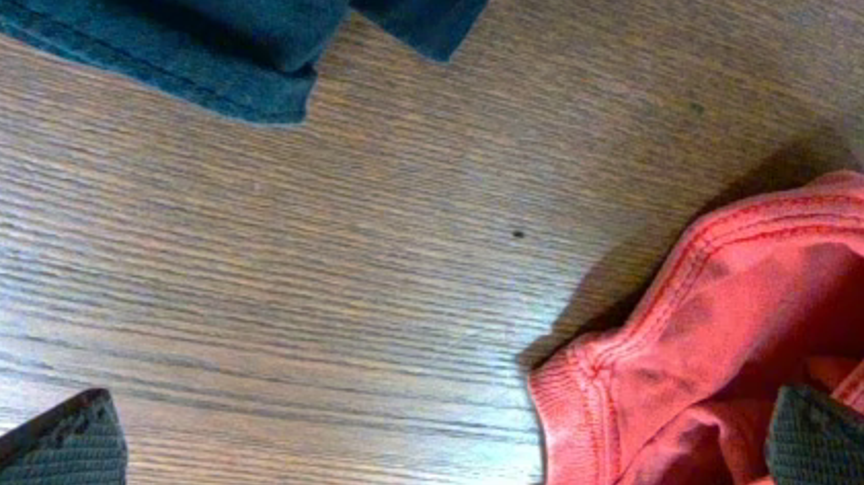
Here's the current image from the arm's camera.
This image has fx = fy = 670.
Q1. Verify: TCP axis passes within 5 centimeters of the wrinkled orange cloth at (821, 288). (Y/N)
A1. N.

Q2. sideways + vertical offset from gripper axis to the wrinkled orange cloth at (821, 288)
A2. Right 9.8 centimeters, down 2.9 centimeters.

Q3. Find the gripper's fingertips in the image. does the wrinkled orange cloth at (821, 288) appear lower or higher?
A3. Higher.

